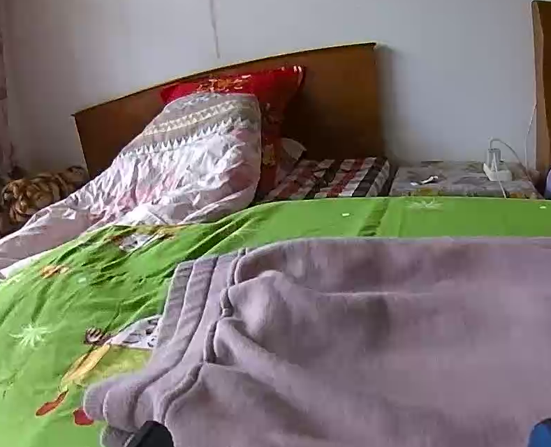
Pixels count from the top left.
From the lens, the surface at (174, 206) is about 1149 mm away.
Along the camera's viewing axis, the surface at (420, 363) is 198 mm out.
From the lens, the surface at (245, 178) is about 1261 mm away.
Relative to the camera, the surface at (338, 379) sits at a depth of 195 mm.
